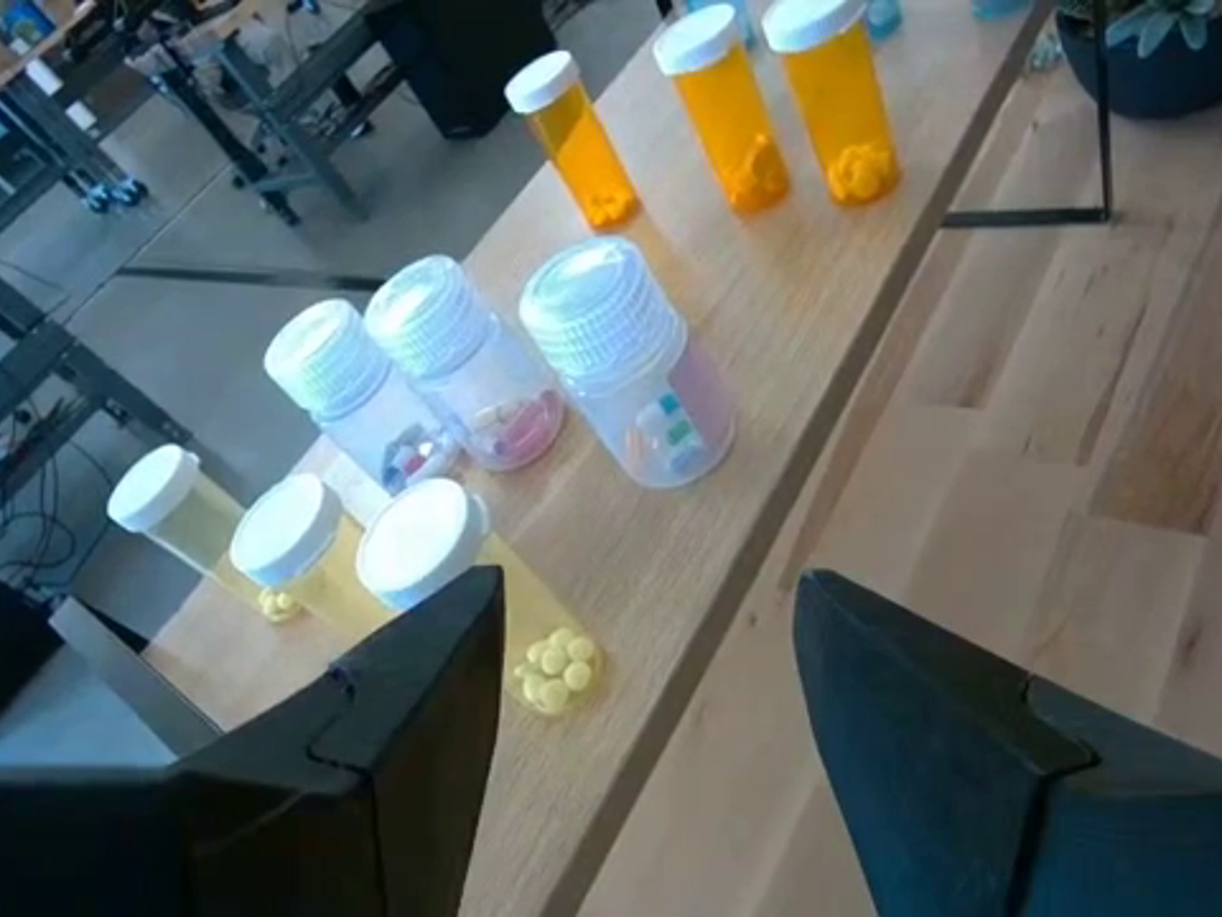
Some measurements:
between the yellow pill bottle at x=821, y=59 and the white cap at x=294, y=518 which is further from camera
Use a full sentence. Out of the yellow pill bottle at x=821, y=59 and the white cap at x=294, y=518, the one further from the camera is the yellow pill bottle.
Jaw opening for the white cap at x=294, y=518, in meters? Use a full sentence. A gripper closing on the white cap at x=294, y=518 needs an opening of about 0.025 meters.
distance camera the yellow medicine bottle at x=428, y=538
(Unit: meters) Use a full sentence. The scene depth at the yellow medicine bottle at x=428, y=538 is 0.154 meters.
